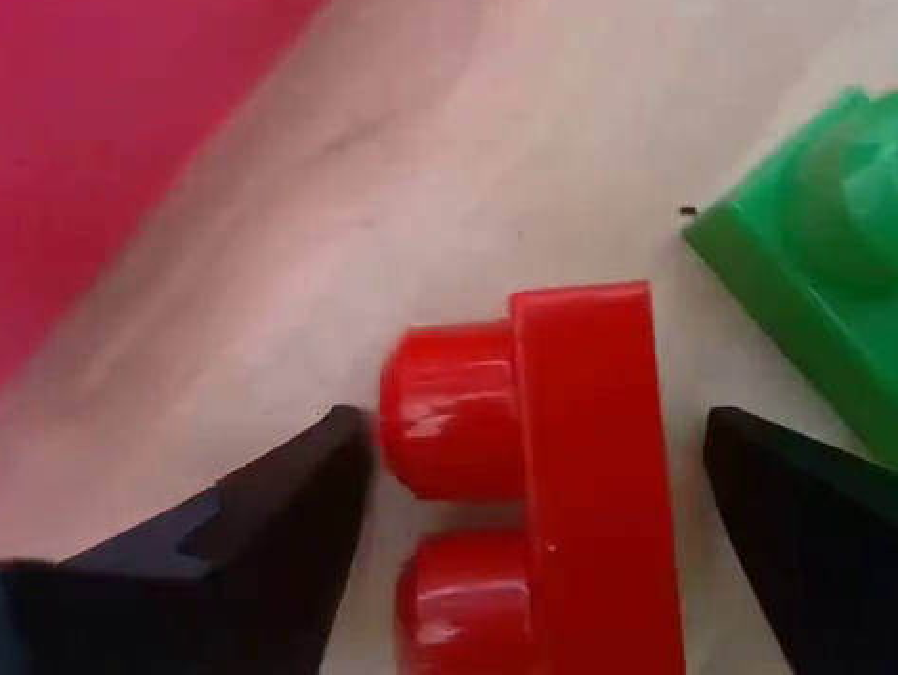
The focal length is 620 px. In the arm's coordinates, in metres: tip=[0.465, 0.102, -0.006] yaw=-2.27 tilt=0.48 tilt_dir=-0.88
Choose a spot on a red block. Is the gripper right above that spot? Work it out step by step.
Red block: at (520, 396)
Where the gripper would land: (534, 444)
Error right in the picture ≈ -0.007 m
Error up in the picture ≈ 0.007 m
Picture right, in the arm's axes = (cos(yaw), sin(yaw)) = (cos(-2.27), sin(-2.27)) = (-0.644, -0.765)
Picture up, in the arm's axes = (-sin(yaw), cos(yaw)) = (0.765, -0.644)
Move = error right · picture right + error up · picture up = -0.007 · (-0.644, -0.765) + 0.007 · (0.765, -0.644) = (0.010, 0.001) m
Target = tip + move = (0.465, 0.102) + (0.010, 0.001) = (0.475, 0.103) m
Length of the move = √(0.010² + 0.001²) = 0.010 m
Lined up (within 0.02 m)? 0.010 < 0.02, so yes
